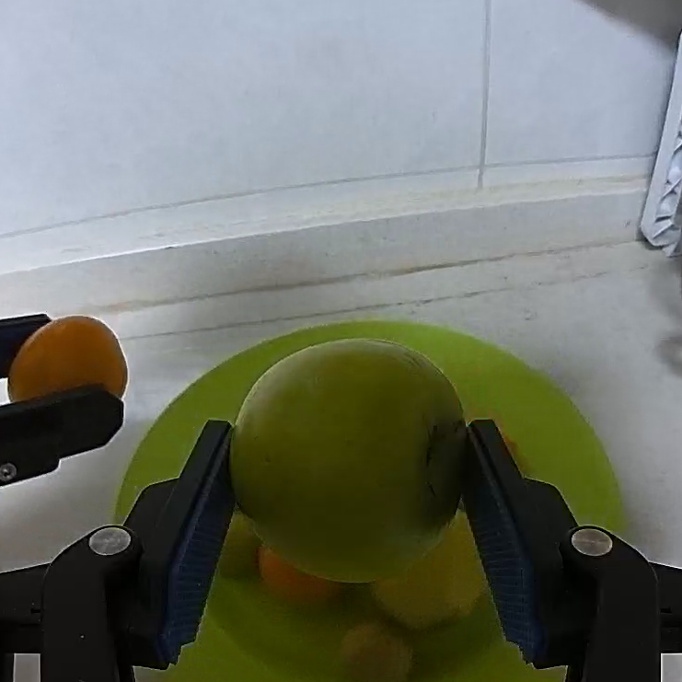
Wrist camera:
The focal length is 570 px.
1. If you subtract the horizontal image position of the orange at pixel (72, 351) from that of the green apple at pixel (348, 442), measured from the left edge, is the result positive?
Yes.
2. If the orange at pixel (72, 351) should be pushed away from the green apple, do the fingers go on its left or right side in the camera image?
Right.
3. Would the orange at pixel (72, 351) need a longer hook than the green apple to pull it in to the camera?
Yes.
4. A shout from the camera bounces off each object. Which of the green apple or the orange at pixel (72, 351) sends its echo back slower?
The orange.
